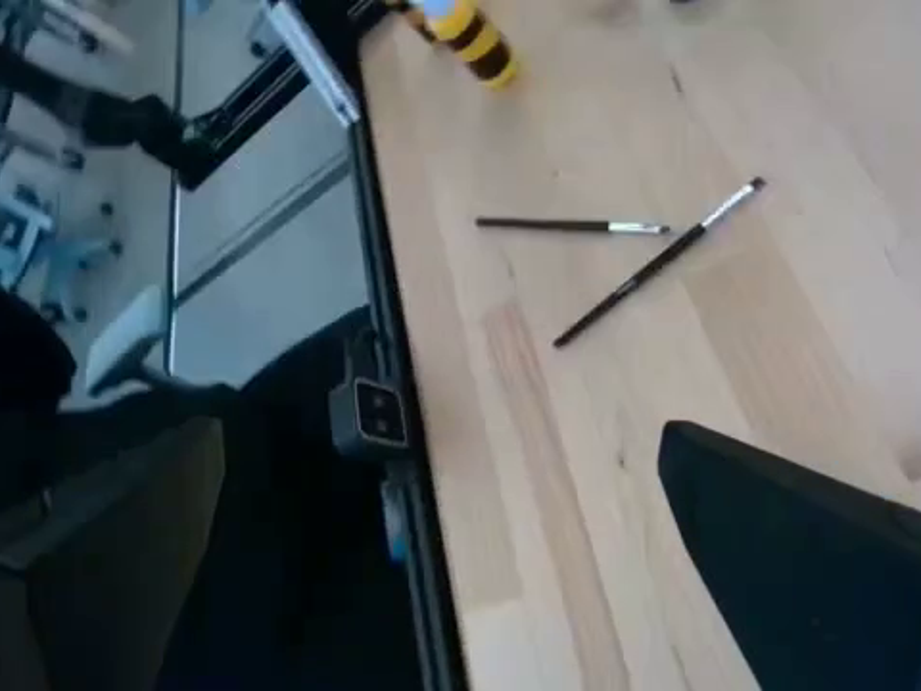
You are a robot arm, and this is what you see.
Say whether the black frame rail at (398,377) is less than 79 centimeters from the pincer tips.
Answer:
Yes
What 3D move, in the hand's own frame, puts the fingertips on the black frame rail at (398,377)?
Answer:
Left: 0.6 centimeters, down: 12.9 centimeters, forward: 32.0 centimeters
